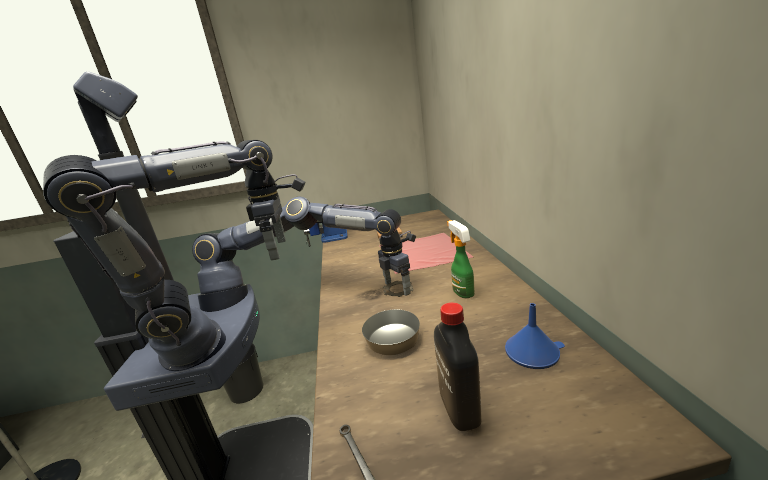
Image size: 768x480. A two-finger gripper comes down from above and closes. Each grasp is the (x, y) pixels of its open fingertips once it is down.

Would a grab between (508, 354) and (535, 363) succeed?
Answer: No

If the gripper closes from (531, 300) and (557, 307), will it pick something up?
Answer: No

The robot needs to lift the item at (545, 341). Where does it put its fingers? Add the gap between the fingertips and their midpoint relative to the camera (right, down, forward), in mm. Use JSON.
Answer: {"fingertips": [[519, 320], [547, 316]], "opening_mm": 60, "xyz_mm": [325, 171, 744]}

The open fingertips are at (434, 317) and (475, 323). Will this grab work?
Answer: Yes

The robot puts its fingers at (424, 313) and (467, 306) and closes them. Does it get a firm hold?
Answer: No

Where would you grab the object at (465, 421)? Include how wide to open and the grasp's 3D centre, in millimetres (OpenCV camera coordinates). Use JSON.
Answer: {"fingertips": [[431, 330], [473, 317]], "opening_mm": 81, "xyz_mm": [120, 147, 599]}

